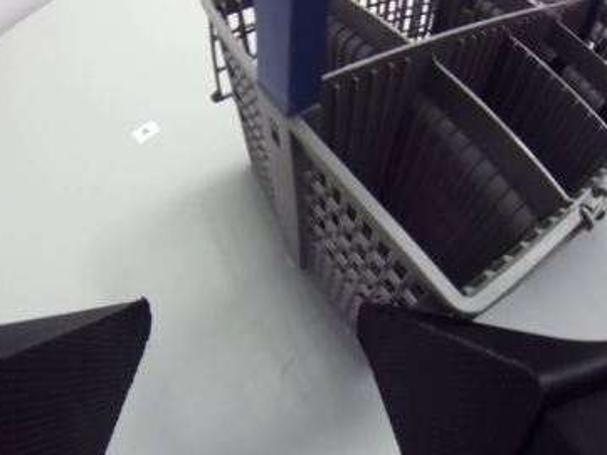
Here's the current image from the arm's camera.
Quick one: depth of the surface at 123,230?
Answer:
About 21.5 cm.
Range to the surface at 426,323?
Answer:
Roughly 7.8 cm.
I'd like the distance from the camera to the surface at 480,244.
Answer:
It's roughly 13.3 cm from the lens.
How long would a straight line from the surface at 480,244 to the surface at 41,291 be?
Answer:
The distance is about 24.0 cm.
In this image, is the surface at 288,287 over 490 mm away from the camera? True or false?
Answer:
false
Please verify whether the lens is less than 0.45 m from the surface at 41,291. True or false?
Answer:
true
